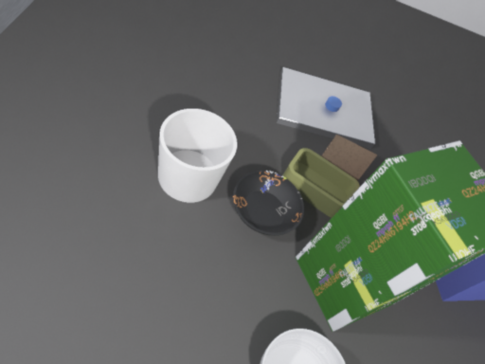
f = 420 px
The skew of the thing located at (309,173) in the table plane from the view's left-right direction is 32°.
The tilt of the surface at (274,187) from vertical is 42°.
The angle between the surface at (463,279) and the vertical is 0°.
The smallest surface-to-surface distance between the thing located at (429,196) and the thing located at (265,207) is 2.3 centimeters.
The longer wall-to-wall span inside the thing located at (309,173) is 7.8 centimeters.
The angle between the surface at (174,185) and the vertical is 5°.
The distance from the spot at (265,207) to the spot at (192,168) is 11.7 centimeters.
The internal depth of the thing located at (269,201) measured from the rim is 1.9 centimeters.
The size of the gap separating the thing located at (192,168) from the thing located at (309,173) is 8.0 centimeters.
